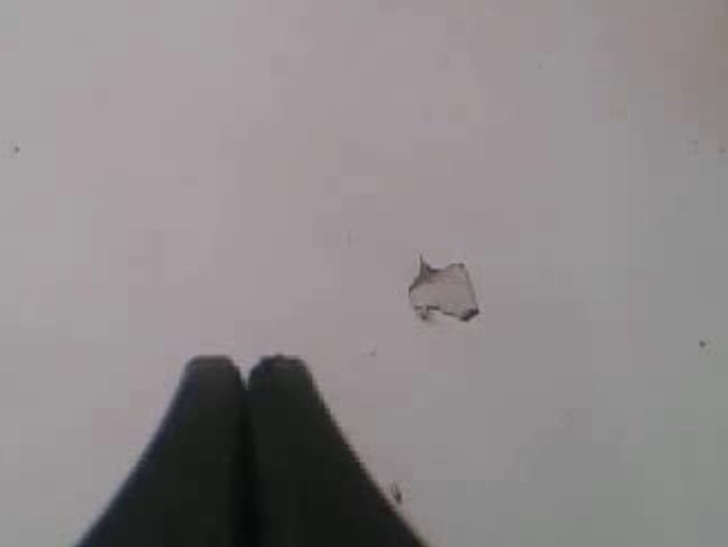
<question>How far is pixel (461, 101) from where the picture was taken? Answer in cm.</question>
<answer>38.8 cm.</answer>
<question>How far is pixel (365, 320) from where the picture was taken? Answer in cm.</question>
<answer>31.1 cm.</answer>
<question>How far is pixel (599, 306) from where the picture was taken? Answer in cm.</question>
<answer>34.0 cm.</answer>
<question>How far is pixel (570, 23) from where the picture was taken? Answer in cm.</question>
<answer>43.8 cm.</answer>
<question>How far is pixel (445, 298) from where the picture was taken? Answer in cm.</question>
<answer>32.5 cm.</answer>
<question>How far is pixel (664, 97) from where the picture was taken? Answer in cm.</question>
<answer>42.1 cm.</answer>
